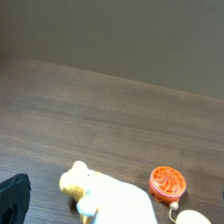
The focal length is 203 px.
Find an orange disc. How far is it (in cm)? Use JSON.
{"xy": [168, 183], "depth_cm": 28.5}
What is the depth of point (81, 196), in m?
0.236
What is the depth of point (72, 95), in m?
0.491
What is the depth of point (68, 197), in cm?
26.8
